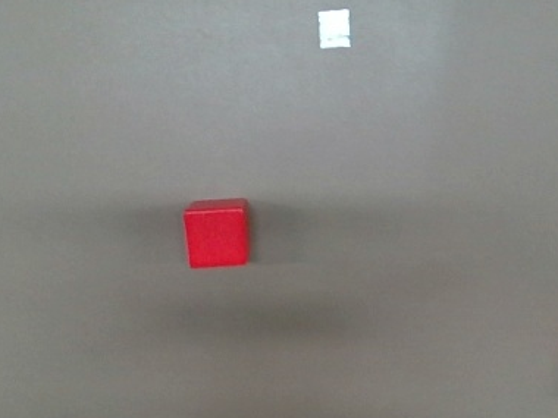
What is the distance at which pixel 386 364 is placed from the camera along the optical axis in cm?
54.3

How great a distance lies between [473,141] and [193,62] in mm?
252

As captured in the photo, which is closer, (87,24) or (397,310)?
(87,24)

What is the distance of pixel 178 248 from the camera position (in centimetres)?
52.0

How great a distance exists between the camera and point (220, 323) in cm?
53.4

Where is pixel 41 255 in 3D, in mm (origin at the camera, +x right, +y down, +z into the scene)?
(-218, 43, 520)

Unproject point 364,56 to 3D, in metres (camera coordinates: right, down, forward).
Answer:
(0.072, -0.128, 0.490)

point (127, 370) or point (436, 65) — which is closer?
point (436, 65)

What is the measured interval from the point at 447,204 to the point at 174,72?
0.873 feet

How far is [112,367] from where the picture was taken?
54.1cm

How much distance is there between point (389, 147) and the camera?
1.657 feet

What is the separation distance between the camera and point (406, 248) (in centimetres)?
52.2

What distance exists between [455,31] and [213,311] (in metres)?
0.326

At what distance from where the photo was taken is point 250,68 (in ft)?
1.612

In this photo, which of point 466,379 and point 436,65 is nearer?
point 436,65

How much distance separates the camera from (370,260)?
52.4 centimetres

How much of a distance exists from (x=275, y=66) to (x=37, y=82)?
0.667ft

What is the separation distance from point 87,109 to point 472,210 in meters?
0.351

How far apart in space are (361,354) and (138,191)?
259 millimetres

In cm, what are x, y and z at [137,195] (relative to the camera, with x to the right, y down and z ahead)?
(-12.7, -1.1, 51.1)

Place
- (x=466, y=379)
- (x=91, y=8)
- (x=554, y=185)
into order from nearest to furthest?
(x=91, y=8)
(x=554, y=185)
(x=466, y=379)

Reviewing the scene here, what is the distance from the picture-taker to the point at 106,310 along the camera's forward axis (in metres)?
0.531

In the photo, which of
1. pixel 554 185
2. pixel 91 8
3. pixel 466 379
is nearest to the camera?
pixel 91 8
